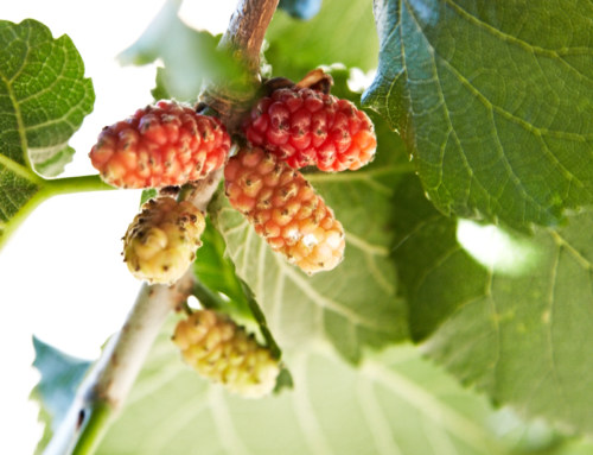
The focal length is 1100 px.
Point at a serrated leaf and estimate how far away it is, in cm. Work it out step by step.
Pixel: (228, 286)
Edge pixels: (202, 234), (288, 374)
Apparent span = sqrt((288 - 202)**2 + (374 - 234)**2) = 164 px
True span ~ 3.1 cm
Distance = focal length * true span / apparent span = 1100 * 3.1 / 164 = 20.8 cm
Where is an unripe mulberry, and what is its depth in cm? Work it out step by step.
Pixel: (160, 147)
Edge pixels: (90, 158), (229, 137)
Apparent span = sqrt((229 - 90)**2 + (158 - 137)**2) = 141 px
True span ~ 2.1 cm
Distance = focal length * true span / apparent span = 1100 * 2.1 / 141 = 16.4 cm
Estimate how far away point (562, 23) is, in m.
0.17
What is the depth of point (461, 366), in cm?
22.6
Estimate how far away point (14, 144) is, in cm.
19.0
